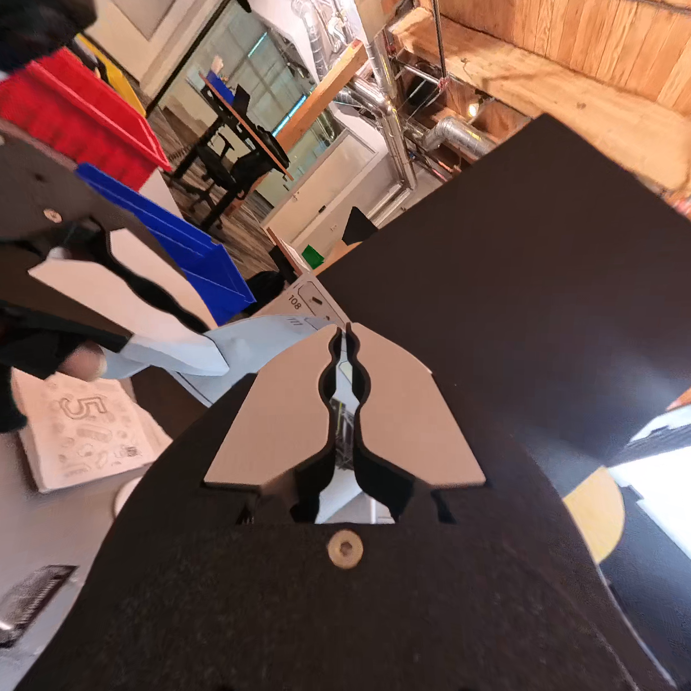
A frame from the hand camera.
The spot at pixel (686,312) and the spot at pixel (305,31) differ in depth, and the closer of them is the spot at pixel (686,312).
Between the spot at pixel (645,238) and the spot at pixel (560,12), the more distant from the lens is the spot at pixel (560,12).
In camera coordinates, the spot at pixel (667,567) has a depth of 27.6 cm.
